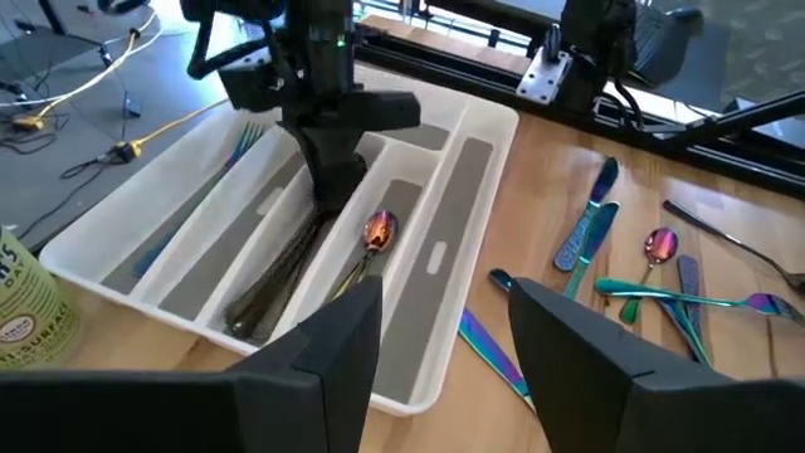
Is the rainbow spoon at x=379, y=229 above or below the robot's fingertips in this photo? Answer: above
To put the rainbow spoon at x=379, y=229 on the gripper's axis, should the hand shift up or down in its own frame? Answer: down
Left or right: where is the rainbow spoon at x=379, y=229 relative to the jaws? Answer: left
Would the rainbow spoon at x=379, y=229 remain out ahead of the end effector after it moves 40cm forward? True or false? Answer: false
